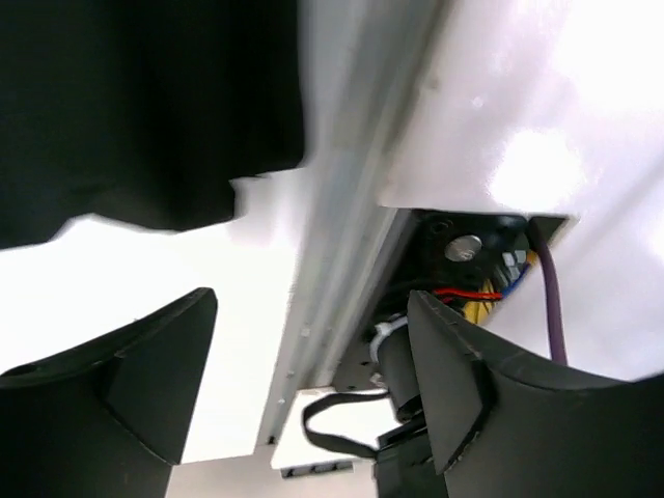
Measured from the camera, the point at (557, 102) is 17.4 centimetres away.
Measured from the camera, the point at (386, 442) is 22.2 centimetres away.
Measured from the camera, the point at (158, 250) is 19.9 centimetres away.
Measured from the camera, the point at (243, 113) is 14.8 centimetres away.
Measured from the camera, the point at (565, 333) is 34.9 centimetres away.
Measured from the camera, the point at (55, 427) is 6.4 centimetres away.
